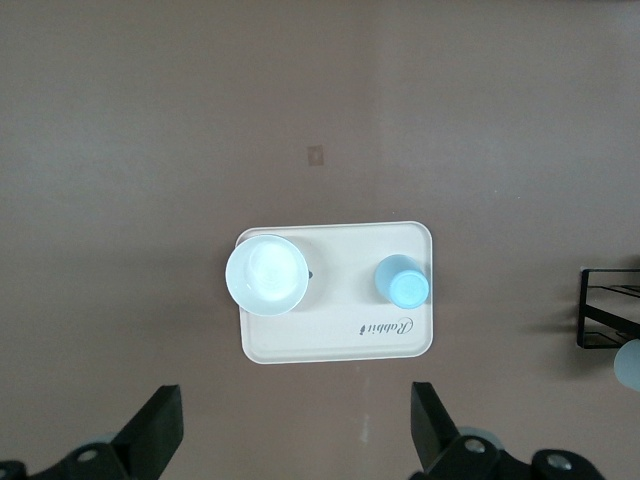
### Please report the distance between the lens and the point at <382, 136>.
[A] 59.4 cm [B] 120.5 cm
[A] 59.4 cm

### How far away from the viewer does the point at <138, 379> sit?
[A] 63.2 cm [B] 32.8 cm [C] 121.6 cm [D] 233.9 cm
[A] 63.2 cm

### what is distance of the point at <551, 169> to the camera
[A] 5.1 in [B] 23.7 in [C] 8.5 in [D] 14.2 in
[B] 23.7 in

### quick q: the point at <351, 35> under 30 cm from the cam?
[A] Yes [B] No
[B] No

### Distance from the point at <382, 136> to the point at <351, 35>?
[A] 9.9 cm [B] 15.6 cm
[B] 15.6 cm

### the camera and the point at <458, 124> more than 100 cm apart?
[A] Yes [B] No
[B] No

